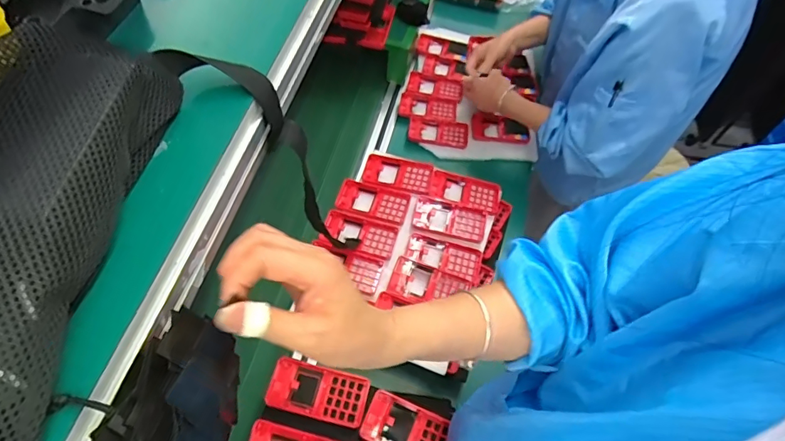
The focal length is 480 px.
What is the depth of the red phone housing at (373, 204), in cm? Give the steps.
Endpoints: (338, 192), (407, 211)
Real size ≈ 12.4 cm
Size in pixels = √((407 - 338)² + (211 - 192)²) = 72 px
Distance from the camera = focal length × real size / size in pixels = 480 × 12.4 / 72 = 82.7 cm
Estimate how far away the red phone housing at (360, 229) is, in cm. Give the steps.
Endpoints: (324, 223), (395, 244)
Real size ≈ 12.1 cm
Size in pixels = √((395 - 324)² + (244 - 223)²) = 74 px
Distance from the camera = focal length × real size / size in pixels = 480 × 12.1 / 74 = 78.5 cm
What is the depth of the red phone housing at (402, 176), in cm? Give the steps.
Endpoints: (364, 166), (431, 181)
Real size ≈ 12.2 cm
Size in pixels = √((431 - 364)² + (181 - 166)²) = 69 px
Distance from the camera = focal length × real size / size in pixels = 480 × 12.2 / 69 = 84.9 cm
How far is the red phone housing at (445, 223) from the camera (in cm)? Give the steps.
Endpoints: (414, 211), (485, 230)
Real size ≈ 12.6 cm
Size in pixels = √((485 - 414)² + (230 - 211)²) = 73 px
Distance from the camera = focal length × real size / size in pixels = 480 × 12.6 / 73 = 82.8 cm
